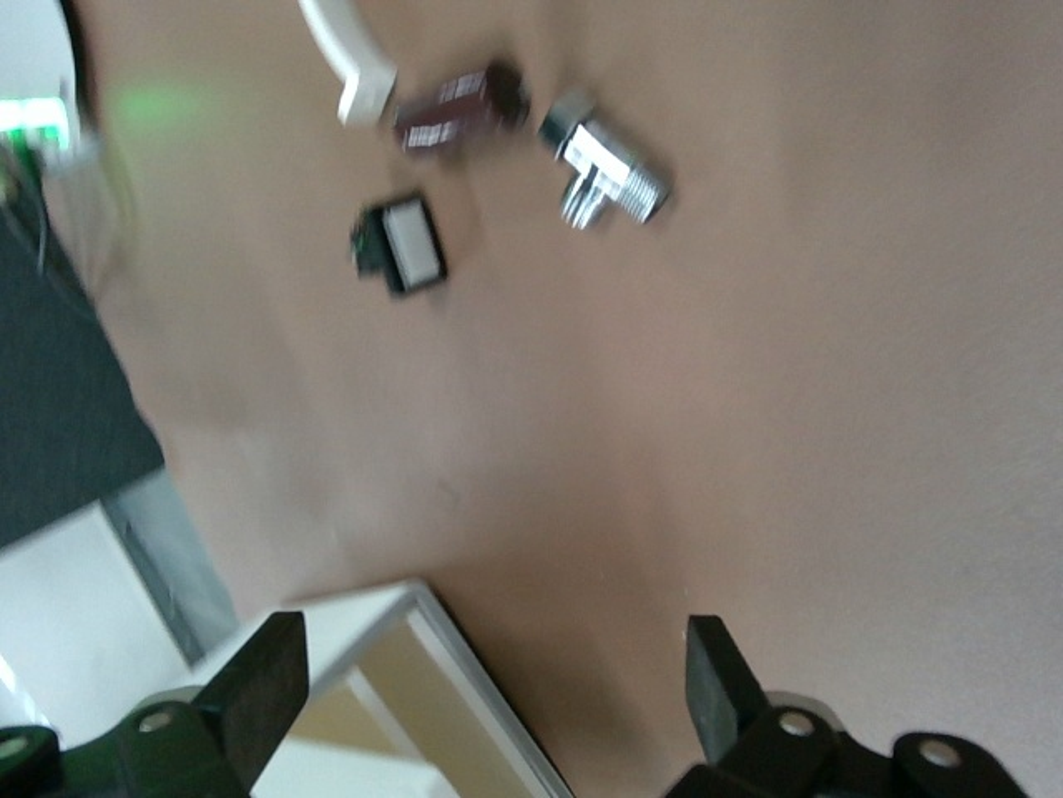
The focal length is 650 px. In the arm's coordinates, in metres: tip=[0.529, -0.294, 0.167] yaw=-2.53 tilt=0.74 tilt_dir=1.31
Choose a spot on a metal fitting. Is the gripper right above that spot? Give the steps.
Metal fitting: at (607, 168)
Where the gripper would land: (733, 379)
Gap right in the picture ≈ -0.057 m
Gap up in the picture ≈ 0.088 m
Picture right, in the arm's axes = (cos(yaw), sin(yaw)) = (cos(-2.53), sin(-2.53)) = (-0.819, -0.574)
Picture up, in the arm's axes = (-sin(yaw), cos(yaw)) = (0.574, -0.819)
Move = gap right × picture right + gap up × picture up = -0.057 × (-0.819, -0.574) + 0.088 × (0.574, -0.819) = (0.097, -0.039) m
Target = tip + move = (0.529, -0.294) + (0.097, -0.039) = (0.626, -0.333) m
Length of the move = √(0.097² + (-0.039)²) = 0.105 m
Lined up (within 0.02 m)? 0.105 ≥ 0.02, so no
